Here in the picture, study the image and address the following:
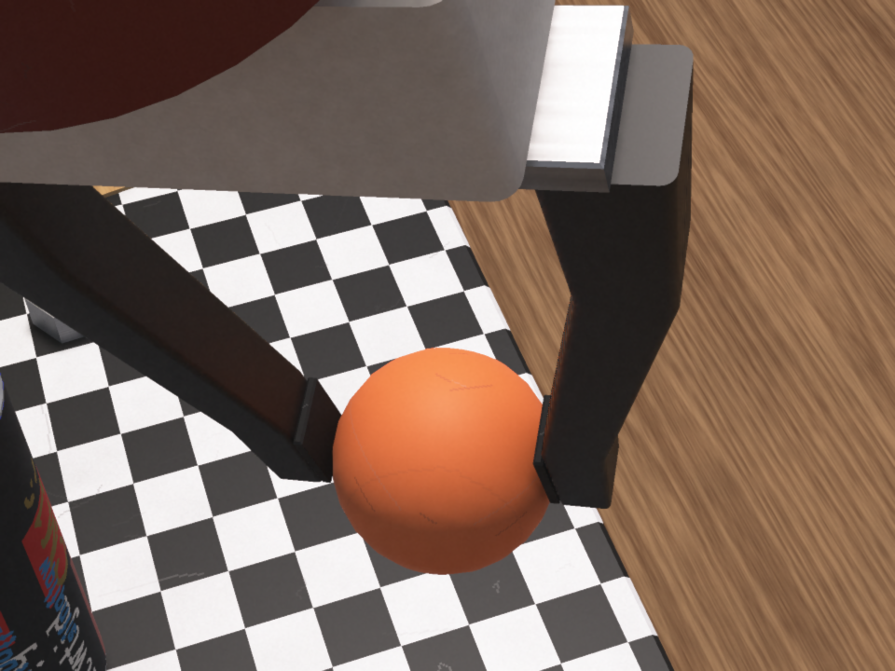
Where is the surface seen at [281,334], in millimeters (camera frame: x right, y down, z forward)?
(-57, 0, 545)

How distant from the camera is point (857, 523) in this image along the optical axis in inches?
47.79

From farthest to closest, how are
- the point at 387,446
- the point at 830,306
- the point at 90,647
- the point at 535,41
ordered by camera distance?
the point at 830,306 > the point at 90,647 > the point at 387,446 > the point at 535,41

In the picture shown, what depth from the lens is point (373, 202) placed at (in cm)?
58.6

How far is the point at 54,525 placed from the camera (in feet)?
1.335

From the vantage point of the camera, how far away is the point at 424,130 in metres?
0.163

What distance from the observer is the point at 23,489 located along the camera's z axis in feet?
1.244

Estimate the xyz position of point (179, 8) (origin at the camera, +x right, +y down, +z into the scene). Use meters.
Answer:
(-0.022, -0.027, 0.133)

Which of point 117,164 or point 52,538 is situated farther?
point 52,538

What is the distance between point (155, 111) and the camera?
0.169m

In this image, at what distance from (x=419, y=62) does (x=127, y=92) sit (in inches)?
1.15

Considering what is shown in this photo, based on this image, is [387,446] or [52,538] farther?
[52,538]

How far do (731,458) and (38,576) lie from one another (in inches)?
36.25

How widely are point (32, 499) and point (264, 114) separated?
0.797 feet

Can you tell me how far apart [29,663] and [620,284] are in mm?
262

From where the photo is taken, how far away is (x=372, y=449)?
0.931 ft

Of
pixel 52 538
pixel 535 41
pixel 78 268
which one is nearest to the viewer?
pixel 535 41

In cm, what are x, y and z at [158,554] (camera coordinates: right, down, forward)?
(-8.9, 6.7, 48.9)

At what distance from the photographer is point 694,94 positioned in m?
1.538

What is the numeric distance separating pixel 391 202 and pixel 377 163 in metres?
0.416

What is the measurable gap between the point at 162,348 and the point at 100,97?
119 mm

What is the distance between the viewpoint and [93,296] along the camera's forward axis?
240 millimetres
